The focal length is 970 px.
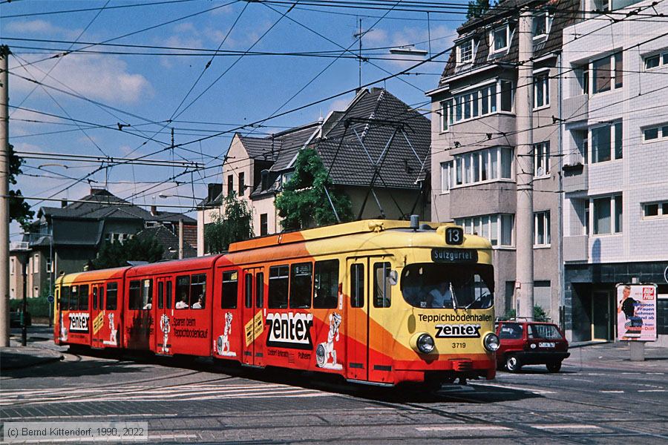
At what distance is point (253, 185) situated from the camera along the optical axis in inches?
2446

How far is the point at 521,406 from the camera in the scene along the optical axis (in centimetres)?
1502

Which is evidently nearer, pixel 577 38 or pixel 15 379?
pixel 15 379

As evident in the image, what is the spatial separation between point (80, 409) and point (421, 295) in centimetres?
578

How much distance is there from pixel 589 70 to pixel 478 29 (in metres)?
7.80

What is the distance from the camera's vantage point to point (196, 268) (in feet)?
81.7

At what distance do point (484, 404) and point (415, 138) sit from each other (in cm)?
4399

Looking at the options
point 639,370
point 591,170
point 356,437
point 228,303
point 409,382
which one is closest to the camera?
point 356,437

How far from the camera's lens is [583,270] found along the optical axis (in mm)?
41469

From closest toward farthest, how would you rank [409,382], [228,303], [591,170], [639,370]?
[409,382] < [228,303] < [639,370] < [591,170]

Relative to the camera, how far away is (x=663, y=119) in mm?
37094

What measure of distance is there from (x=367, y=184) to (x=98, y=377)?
3255 centimetres

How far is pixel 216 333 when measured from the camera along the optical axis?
76.8ft

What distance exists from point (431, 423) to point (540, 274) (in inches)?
1247

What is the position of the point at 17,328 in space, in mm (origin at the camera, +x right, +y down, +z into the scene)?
(-24054, 8093, 73500)

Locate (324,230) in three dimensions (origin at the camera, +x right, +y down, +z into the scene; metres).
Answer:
(-0.18, 0.15, 18.75)

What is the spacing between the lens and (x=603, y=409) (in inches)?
585

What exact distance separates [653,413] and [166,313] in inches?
619

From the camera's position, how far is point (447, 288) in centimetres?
1645

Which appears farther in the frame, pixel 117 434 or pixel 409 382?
pixel 409 382

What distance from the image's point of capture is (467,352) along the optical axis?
53.1 ft

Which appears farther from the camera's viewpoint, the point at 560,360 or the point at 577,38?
the point at 577,38

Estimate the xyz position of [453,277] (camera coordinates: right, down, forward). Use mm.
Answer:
(2052, 934, 16562)
